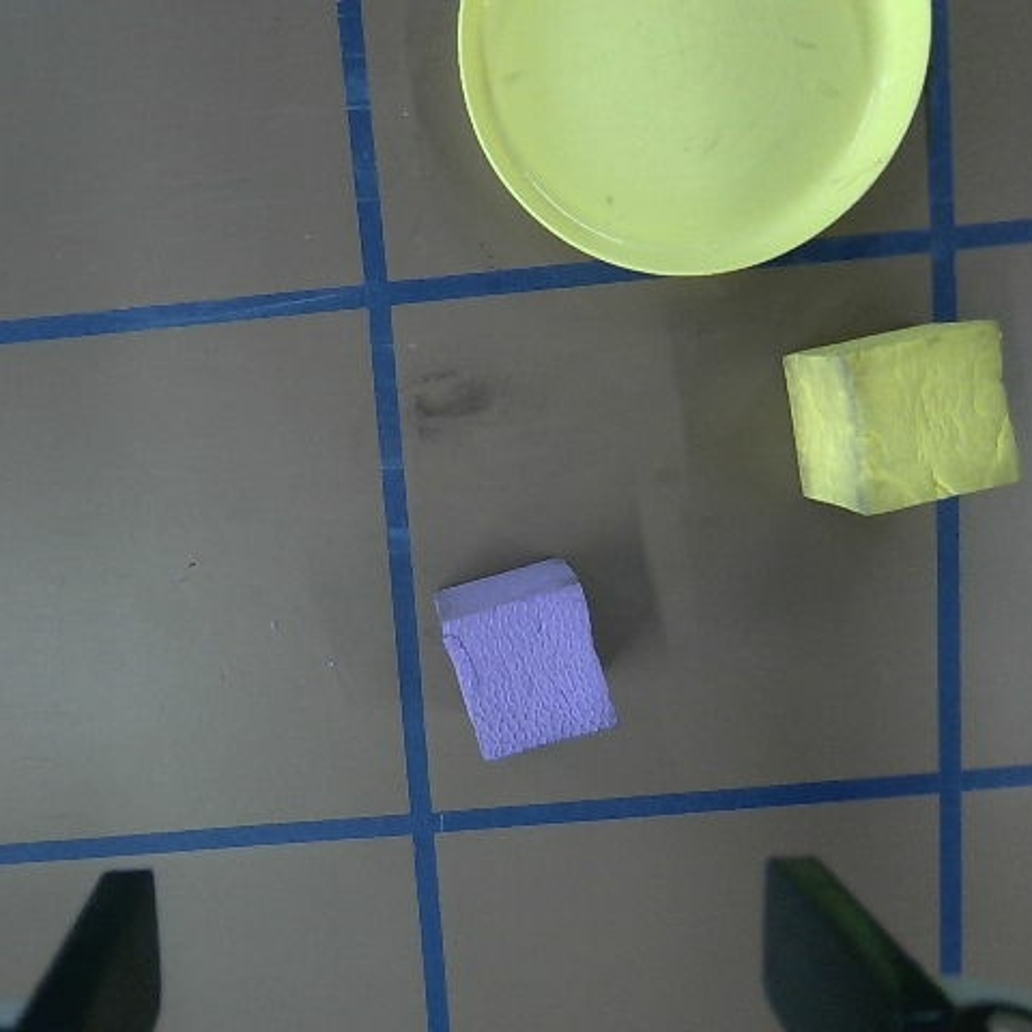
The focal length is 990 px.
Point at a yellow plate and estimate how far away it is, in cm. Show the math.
Position in the image: (686, 138)
Edges: (480, 137), (899, 137)
Size in the image = 899 - 480 = 419 px
True size ≈ 16.5 cm
Distance = focal length * true size / size in the image = 990 * 16.5 / 419 = 39.0 cm
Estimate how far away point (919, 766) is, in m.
0.444
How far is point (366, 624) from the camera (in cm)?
44.2
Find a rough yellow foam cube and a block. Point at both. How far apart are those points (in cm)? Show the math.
Rough yellow foam cube: pixel (901, 413), depth ≈ 36.4 cm
Block: pixel (514, 628), depth ≈ 37.6 cm
Offset across the image ≈ 16.2 cm
Depth offset = 37.6 - 36.4 = 1.2 cm
Total distance = sqrt(offset across the image^2 + depth offset^2) = sqrt(16.2^2 + 1.2^2) = 16.2 cm
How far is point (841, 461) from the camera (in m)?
0.383
